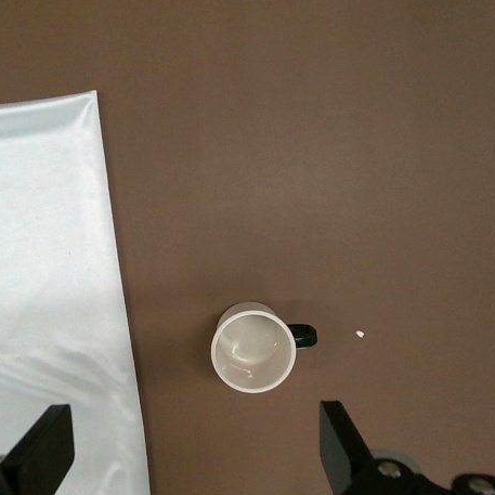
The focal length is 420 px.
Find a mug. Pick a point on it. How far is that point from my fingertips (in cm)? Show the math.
Where the fingertips would meet: pixel (197, 408), depth ≈ 16.4 cm
Mug: pixel (253, 348), depth ≈ 55.4 cm
Ahead = object depth - fingertip depth = 55.4 - 16.4 = 39.0 cm
Right of the fingertips ≈ 5.0 cm
Down from the fingertips ≈ 6.2 cm
Distance = sqrt(ahead^2 + right^2 + down^2) = sqrt(39.0^2 + 5.0^2 + 6.2^2) = 39.8 cm
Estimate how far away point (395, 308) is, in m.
0.554
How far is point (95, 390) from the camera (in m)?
0.559
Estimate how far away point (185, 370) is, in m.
0.561
